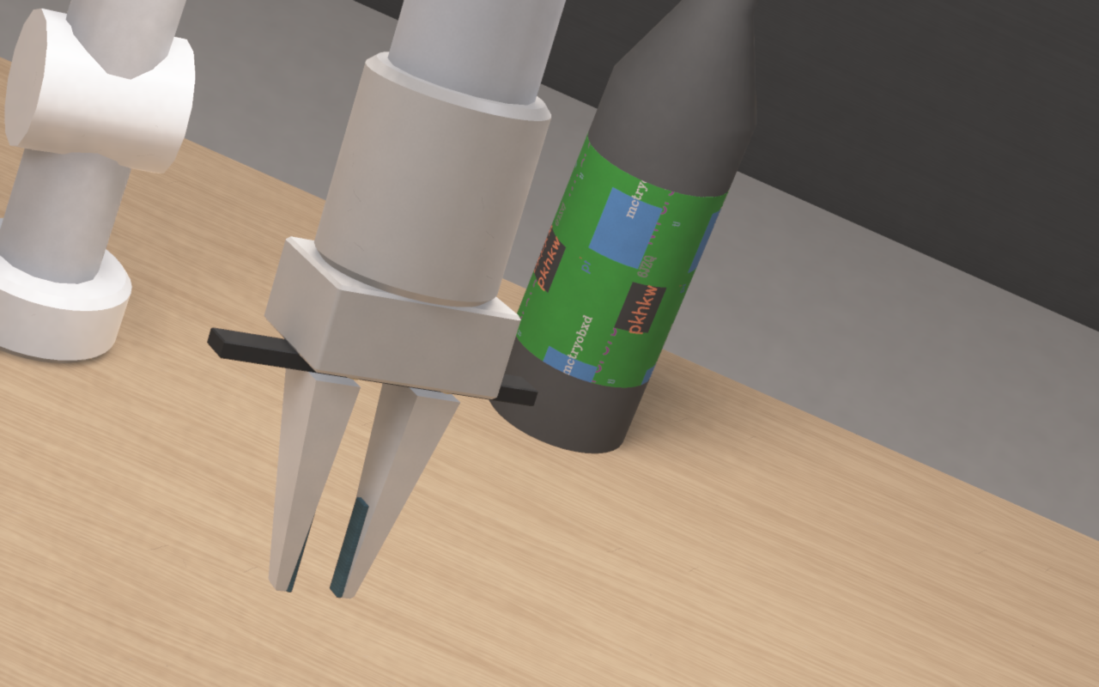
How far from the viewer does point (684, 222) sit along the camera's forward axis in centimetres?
134.4

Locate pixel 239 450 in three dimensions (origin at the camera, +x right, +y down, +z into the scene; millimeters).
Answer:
(-144, 50, 1271)

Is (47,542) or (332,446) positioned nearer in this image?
(332,446)

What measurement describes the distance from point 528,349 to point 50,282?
24.9 centimetres

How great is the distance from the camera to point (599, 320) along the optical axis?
53.61 inches

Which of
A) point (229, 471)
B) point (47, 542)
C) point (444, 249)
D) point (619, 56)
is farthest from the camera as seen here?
point (619, 56)

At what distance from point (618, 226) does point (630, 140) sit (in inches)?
1.72

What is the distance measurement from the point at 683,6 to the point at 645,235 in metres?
0.113

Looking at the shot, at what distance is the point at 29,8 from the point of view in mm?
3583

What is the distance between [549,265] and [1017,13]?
8.437 feet

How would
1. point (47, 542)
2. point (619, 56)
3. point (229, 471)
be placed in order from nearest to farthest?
1. point (47, 542)
2. point (229, 471)
3. point (619, 56)

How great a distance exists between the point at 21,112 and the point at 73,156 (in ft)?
0.100

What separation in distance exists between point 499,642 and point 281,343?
341 millimetres

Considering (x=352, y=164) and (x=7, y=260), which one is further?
(x=7, y=260)

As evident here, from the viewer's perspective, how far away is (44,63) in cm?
122.0

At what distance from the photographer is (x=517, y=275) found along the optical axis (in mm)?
3373

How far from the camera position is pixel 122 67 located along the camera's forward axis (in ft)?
4.038

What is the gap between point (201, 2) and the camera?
3832mm

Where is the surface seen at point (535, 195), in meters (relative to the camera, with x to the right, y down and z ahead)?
(-0.019, -0.196, 3.632)

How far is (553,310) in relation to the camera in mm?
1370

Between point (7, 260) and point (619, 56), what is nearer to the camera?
point (7, 260)

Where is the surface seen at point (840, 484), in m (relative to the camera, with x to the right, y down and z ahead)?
(0.157, 0.076, 1.473)

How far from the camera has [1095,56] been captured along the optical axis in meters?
3.815
